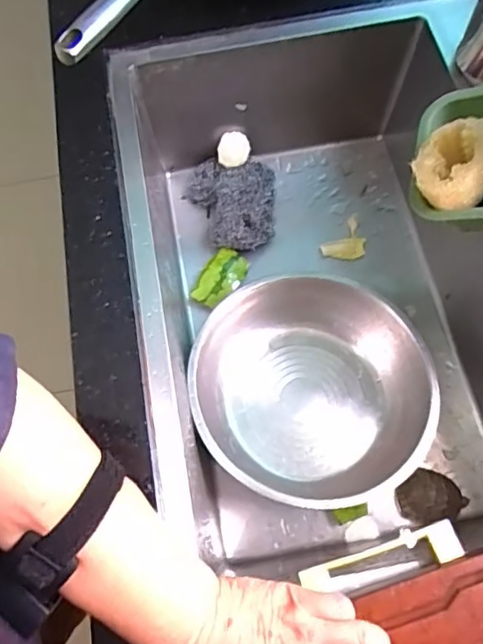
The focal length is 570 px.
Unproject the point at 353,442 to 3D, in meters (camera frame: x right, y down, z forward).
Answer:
(0.130, 0.140, 0.681)

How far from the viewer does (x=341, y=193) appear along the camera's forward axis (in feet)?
2.655

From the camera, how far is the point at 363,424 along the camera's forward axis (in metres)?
0.690

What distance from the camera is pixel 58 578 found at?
12.95 inches

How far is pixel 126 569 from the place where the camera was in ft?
1.121

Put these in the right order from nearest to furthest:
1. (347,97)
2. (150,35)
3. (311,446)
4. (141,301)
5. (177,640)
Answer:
(177,640), (141,301), (150,35), (311,446), (347,97)

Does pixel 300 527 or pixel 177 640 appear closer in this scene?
pixel 177 640

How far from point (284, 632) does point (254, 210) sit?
0.517 metres

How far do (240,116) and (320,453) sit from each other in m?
0.445

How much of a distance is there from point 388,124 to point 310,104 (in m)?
0.126

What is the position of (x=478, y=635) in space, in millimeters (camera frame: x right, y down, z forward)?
(164, 217, 419)

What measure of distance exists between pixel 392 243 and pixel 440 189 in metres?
0.430

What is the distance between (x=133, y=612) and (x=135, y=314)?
10.07 inches

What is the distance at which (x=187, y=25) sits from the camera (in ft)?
2.041

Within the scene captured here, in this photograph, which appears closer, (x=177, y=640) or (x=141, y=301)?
(x=177, y=640)

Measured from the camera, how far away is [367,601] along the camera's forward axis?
16.90 inches

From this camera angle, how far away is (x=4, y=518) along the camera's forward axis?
0.313 metres

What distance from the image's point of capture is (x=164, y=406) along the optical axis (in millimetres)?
506

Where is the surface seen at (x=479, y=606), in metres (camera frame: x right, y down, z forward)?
(0.168, 0.201, 0.425)

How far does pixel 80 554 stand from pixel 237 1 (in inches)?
22.56

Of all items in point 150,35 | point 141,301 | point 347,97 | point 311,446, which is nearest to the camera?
point 141,301

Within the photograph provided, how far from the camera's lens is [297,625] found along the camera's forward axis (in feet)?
1.246

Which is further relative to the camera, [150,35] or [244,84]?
[244,84]
